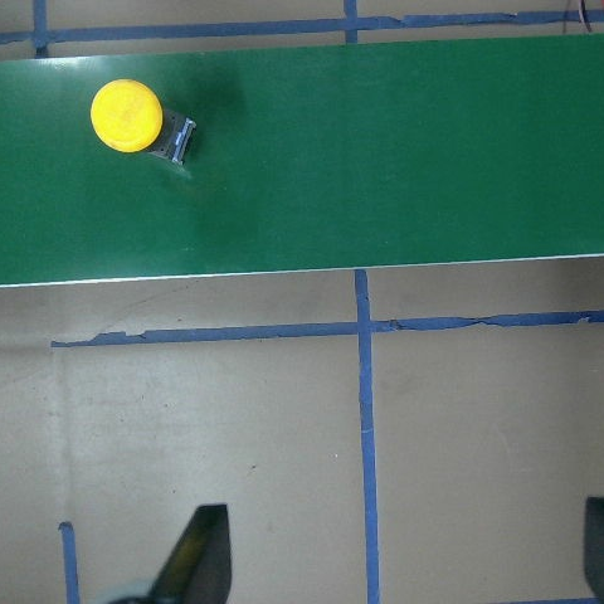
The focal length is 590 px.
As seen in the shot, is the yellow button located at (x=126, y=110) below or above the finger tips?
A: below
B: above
B
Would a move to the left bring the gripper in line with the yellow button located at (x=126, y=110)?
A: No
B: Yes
B
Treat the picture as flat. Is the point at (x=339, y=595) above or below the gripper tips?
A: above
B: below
B
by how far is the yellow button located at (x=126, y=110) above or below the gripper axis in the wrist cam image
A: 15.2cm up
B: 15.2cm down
A
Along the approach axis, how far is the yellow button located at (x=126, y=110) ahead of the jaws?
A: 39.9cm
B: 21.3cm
B
